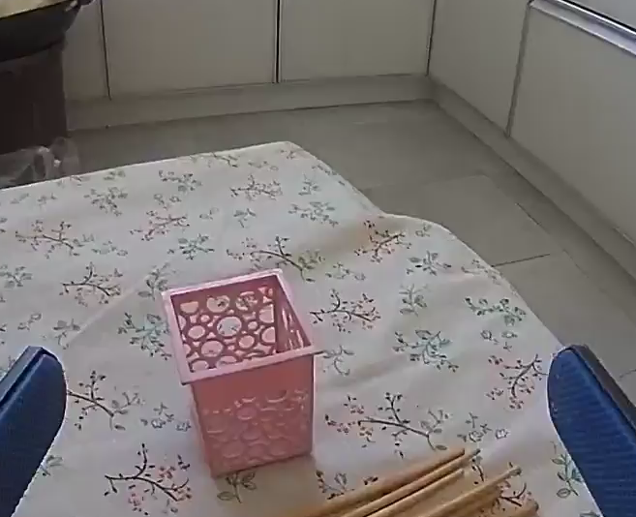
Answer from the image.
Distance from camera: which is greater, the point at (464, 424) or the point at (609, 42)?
Probably the point at (609, 42).
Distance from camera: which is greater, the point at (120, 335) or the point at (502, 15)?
Probably the point at (502, 15).
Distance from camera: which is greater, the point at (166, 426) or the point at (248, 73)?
Probably the point at (248, 73).
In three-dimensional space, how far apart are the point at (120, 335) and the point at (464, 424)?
approx 0.266 meters
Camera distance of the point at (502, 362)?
0.444 meters or so.
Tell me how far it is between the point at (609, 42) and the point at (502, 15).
Close to 0.326 meters.
